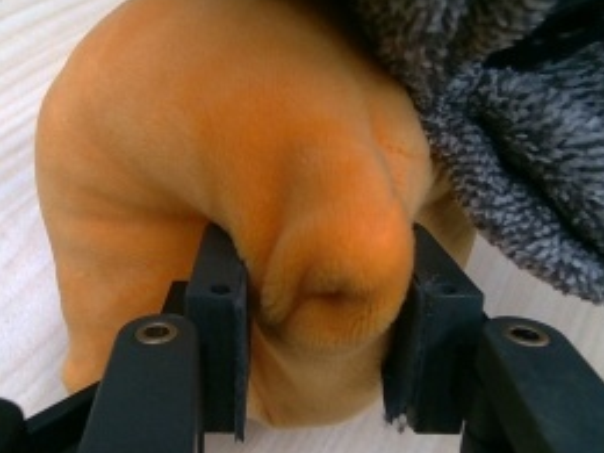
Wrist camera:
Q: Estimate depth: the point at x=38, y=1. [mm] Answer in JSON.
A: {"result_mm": 246}
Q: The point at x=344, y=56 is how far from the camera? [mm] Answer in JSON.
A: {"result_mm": 83}
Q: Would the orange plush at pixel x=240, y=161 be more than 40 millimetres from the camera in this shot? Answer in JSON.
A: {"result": true}
